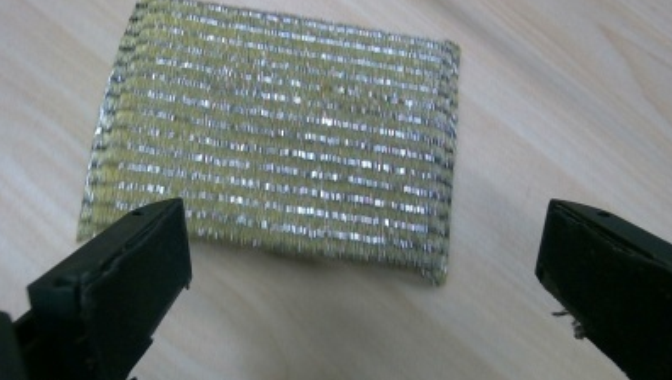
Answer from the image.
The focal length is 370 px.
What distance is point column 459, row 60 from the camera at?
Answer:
6.2 in.
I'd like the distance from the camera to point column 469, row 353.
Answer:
5.3 in.
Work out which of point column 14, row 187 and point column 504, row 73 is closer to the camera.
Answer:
Point column 14, row 187.
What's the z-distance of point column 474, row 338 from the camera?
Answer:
5.3 in.
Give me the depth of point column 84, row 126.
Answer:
5.3 in.
